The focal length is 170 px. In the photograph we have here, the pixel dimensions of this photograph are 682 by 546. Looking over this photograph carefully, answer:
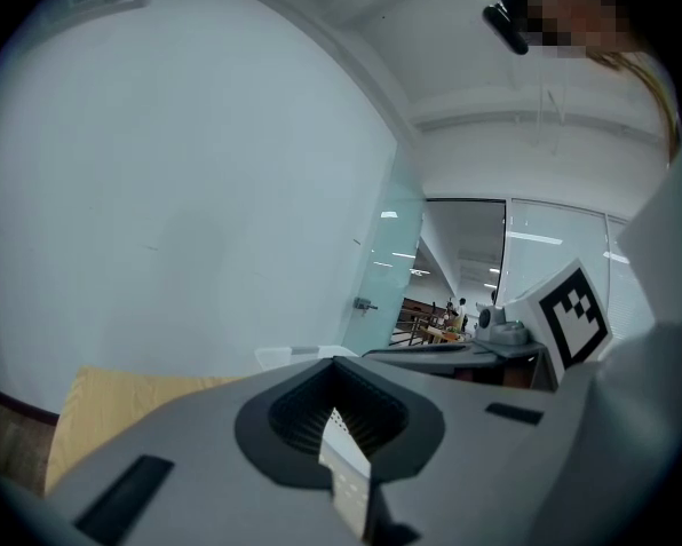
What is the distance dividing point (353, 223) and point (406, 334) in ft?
11.466

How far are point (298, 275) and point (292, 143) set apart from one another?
674mm

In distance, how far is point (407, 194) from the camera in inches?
58.10

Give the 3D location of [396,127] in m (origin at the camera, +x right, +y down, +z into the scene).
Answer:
(0.702, -1.790, 1.718)

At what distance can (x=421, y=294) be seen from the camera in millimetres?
4224

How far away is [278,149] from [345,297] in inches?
38.55

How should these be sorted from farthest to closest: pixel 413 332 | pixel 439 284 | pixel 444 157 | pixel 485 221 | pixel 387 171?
pixel 439 284
pixel 413 332
pixel 485 221
pixel 444 157
pixel 387 171

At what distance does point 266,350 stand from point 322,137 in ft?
3.424

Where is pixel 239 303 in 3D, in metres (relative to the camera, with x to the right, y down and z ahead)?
(-0.453, 0.140, 0.698)

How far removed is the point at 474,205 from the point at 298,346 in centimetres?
286.7

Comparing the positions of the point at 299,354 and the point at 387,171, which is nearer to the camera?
the point at 299,354

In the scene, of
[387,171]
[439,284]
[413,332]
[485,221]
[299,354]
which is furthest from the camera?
[439,284]

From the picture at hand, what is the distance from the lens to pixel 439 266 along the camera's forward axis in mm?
3494

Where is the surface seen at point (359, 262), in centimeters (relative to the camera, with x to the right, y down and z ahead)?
(13.9, -7.6, 126.7)

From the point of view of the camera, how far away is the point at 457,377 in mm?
90

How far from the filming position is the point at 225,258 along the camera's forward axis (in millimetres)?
622

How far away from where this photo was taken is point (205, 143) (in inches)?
17.83

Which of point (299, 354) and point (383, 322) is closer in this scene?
point (299, 354)

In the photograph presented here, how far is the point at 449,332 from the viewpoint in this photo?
269.6 cm

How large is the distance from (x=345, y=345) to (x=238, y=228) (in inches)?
39.01

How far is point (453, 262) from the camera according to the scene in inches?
162.97

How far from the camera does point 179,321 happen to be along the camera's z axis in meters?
0.512

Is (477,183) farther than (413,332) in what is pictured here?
No
